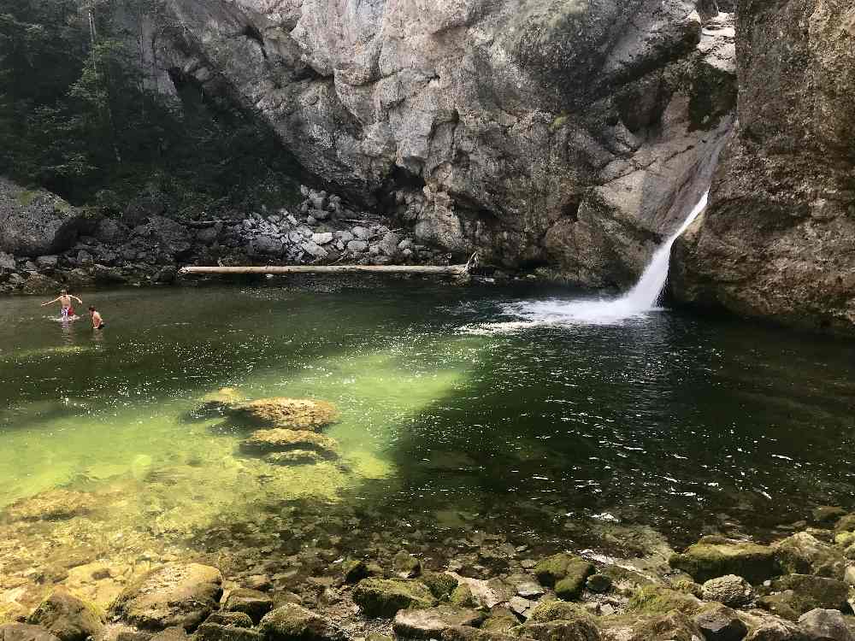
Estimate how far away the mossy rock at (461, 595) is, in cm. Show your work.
Edges: (449, 599), (475, 599)
Actual size ≈ 27.6 cm
Size in the image = 475 - 449 = 26 px
Focal length ≈ 590 px
Depth = focal length · actual size / size in the image = 590 · 27.6 / 26 = 626.3 cm
